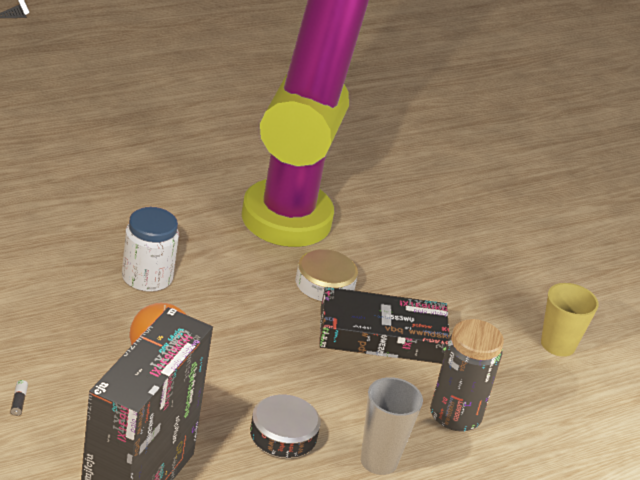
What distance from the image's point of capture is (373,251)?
2245mm

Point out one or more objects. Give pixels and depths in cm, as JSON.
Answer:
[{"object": "can", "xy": [285, 426], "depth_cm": 186.8}]

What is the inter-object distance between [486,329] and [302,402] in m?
0.25

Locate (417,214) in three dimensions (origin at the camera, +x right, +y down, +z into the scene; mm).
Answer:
(150, -39, 2339)

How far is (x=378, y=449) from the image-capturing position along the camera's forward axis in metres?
1.85

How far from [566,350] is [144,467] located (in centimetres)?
68.6

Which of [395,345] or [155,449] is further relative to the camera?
[395,345]

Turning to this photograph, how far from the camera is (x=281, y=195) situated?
2.20 metres

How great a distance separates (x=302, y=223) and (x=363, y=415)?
0.37 metres

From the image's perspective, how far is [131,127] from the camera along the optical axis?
2.41 m

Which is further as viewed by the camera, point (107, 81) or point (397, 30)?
point (397, 30)

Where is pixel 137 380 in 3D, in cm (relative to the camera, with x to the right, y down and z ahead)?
(-19.6, 15.1, 164.0)

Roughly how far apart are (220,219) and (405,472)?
1.783 feet

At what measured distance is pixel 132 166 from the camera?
232.1 cm

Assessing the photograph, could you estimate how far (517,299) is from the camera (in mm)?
2207

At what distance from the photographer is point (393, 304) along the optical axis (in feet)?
6.86

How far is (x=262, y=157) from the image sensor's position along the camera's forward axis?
2.40m

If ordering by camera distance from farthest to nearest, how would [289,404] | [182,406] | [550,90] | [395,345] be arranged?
[550,90], [395,345], [289,404], [182,406]
